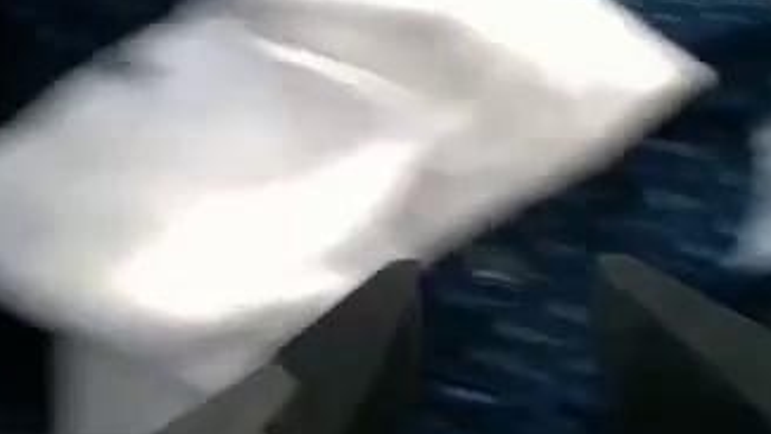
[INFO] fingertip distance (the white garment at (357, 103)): 9 cm
